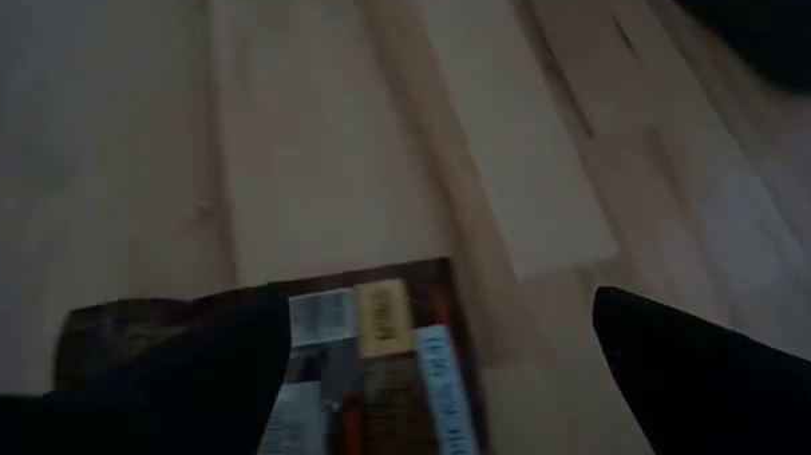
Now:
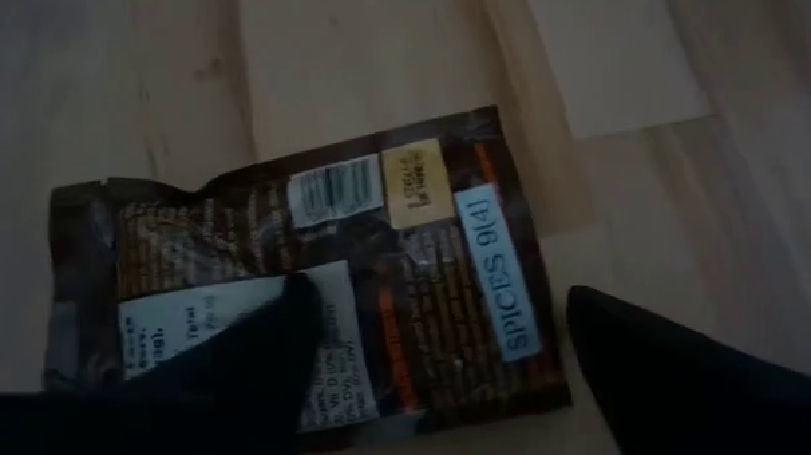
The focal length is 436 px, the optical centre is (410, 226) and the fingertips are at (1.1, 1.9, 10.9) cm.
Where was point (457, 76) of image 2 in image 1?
[415, 222]
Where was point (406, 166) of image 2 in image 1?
[375, 302]
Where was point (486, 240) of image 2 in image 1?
[438, 372]
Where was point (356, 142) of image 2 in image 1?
[331, 278]
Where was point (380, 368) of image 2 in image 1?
out of view
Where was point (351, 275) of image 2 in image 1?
[322, 395]
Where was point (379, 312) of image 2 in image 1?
[344, 430]
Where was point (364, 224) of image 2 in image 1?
[338, 350]
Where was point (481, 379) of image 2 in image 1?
out of view
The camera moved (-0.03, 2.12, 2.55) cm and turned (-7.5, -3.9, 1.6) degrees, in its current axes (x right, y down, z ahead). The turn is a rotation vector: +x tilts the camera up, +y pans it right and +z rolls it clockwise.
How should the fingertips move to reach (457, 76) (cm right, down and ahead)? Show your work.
In image 1: (415, 222)
Lens distortion: small
Without the rotation = (415, 222) rotated by (7.5, 3.9, -1.6) degrees = (444, 164)
Disparity in y = 164 − 76 = 88 px
Pixels from centre = 164 − 226 = -62 px
Depth = (focal length × move down − pixels from centre × move ahead) / disparity = (436 × 2.12 − (-62) × 2.55) / 88 = (924.32 − (-158.1)) / 88 = 1082.42 / 88 = 12.3 cm
Right of the camera = (x − centre x) × depth / focal length = (457 − 410) × 12.3 / 436 = 1.3 cm
Down from the camera = (y − centre y) × depth / focal length = (76 − 226) × 12.3 / 436 = -4.2 cm
From the fingertips = (right, down, depth) − fingertips = (1.3, -4.2, 12.3) − (1.1, 1.9, 10.9) = (0.2, -6.1, 1.4) cm
If I closed now, would that point be between the fingertips? no
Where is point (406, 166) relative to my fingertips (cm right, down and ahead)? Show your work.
In image 1: (375, 302)
Lens distortion: small
Without the rotation = (375, 302) rotated by (7.5, 3.9, -1.6) degrees = (406, 245)
Disparity in y = 245 − 166 = 79 px
Pixels from centre = 245 − 226 = 19 px
Depth = (focal length × move down − pixels from centre × move ahead) / disparity = (436 × 2.12 − 19 × 2.55) / 79 = (924.32 − 48.45) / 79 = 875.87 / 79 = 11.1 cm
Right of the camera = (x − centre x) × depth / focal length = (406 − 410) × 11.1 / 436 = -0.1 cm
Down from the camera = (y − centre y) × depth / focal length = (166 − 226) × 11.1 / 436 = -1.5 cm
From the fingertips = (right, down, depth) − fingertips = (-0.1, -1.5, 11.1) − (1.1, 1.9, 10.9) = (-1.2, -3.4, 0.2) cm
If I closed now, would that point be between the fingertips? no
